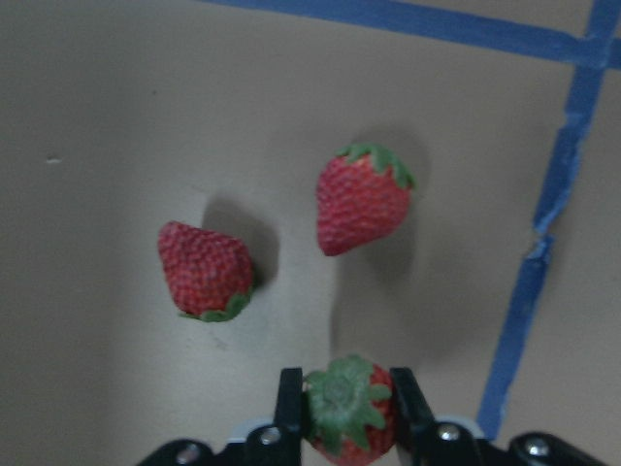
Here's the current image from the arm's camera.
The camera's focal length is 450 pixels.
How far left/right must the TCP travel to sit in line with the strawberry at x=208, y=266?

0.046 m to the left to line up with the strawberry at x=208, y=266.

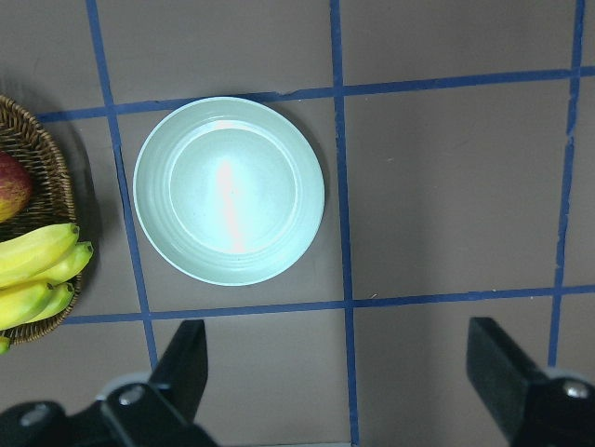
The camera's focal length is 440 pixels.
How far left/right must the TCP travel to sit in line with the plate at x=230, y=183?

0.098 m to the left to line up with the plate.

